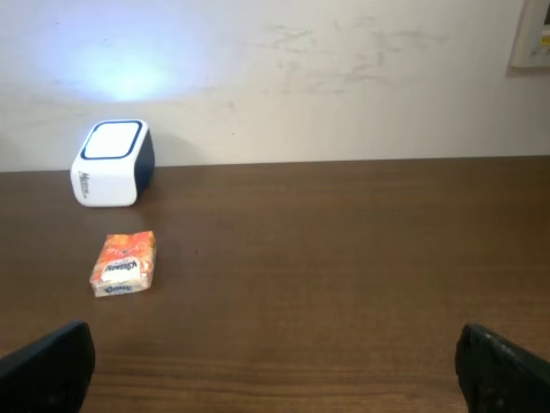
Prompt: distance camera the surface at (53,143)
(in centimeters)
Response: 63.5 cm

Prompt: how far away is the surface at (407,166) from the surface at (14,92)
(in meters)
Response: 0.646 m

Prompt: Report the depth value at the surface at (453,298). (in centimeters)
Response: 33.9 cm

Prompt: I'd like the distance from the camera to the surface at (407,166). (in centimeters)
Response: 59.5 cm

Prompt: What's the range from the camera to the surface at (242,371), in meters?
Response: 0.282 m

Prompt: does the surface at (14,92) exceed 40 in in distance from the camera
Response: no

